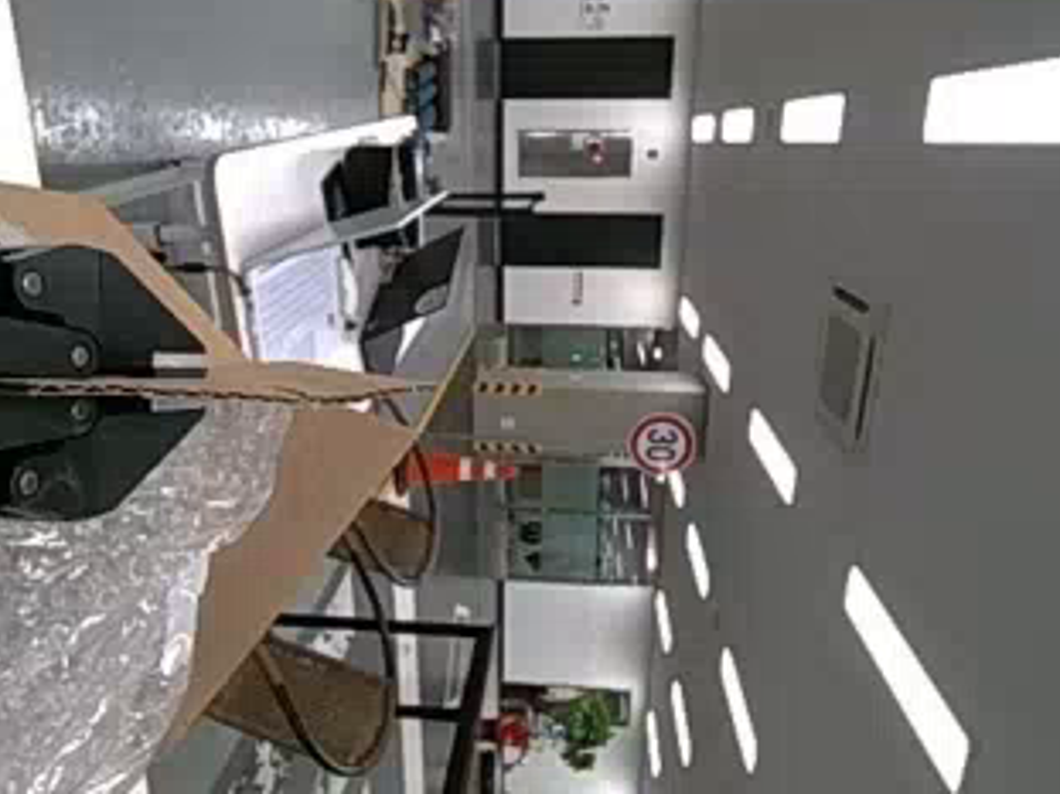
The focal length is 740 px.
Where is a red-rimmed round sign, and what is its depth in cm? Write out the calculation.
Position in the image: (662, 437)
Endpoints: (632, 443), (693, 443)
Apparent span = 693 - 632 = 61 px
True span ~ 43.4 cm
Depth = focal length * true span / apparent span = 740 * 43.4 / 61 = 526.5 cm
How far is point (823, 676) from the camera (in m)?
4.35
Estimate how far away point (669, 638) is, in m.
9.99
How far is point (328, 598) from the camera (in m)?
3.71
